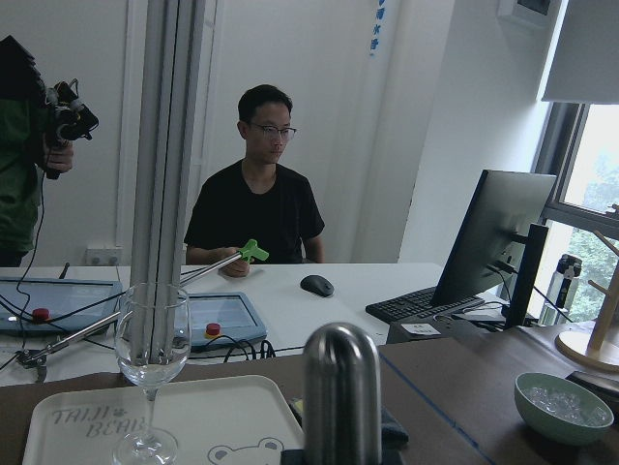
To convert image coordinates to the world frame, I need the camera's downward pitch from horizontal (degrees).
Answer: 14
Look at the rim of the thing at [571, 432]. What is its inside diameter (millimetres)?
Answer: 125
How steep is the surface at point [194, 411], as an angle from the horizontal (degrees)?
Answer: 1
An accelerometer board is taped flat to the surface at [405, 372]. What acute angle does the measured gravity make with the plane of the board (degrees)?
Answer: 90
